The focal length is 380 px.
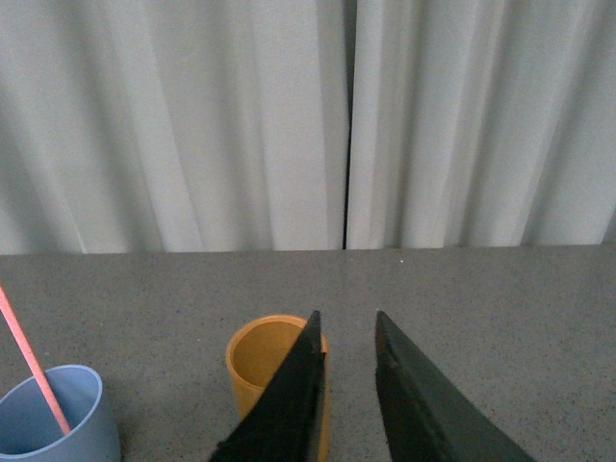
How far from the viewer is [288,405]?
0.066 m

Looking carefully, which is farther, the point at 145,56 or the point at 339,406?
the point at 145,56

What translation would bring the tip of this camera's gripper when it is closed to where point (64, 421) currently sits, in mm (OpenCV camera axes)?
(-205, 127, 206)

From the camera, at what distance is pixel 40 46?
50.3cm

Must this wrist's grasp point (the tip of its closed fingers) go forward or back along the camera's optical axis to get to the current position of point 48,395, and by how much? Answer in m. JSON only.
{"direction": "forward", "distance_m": 0.199}

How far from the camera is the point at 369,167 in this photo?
585 millimetres

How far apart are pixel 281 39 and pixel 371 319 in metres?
0.383

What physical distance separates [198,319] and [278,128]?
0.291 metres

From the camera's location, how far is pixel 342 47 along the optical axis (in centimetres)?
51.8

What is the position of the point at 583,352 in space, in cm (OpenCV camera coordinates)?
(32.7, 13.9, 45.2)

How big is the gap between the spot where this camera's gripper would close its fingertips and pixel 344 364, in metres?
0.368

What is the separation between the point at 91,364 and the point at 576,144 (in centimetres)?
75.6

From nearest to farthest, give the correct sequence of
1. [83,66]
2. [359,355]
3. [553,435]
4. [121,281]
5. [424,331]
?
[553,435] → [359,355] → [424,331] → [83,66] → [121,281]

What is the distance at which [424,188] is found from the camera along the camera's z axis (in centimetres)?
62.0

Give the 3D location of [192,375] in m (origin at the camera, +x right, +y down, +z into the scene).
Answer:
(-0.133, 0.160, 0.436)

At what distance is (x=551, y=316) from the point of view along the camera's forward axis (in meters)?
0.509

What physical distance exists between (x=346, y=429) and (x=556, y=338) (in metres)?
0.296

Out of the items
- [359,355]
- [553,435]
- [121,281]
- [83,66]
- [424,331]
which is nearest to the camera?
[553,435]

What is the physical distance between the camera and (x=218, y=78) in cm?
53.7

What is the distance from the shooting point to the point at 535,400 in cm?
39.7

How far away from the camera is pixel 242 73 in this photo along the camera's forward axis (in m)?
0.547

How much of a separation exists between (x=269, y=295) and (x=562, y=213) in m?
0.521

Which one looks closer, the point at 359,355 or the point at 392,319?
the point at 359,355

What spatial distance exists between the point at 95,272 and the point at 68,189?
0.141 meters

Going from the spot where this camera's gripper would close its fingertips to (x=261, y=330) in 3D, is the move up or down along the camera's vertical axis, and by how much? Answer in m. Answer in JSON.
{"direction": "down", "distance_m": 0.058}

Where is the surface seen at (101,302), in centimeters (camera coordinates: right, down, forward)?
(-30.1, 9.7, 55.4)
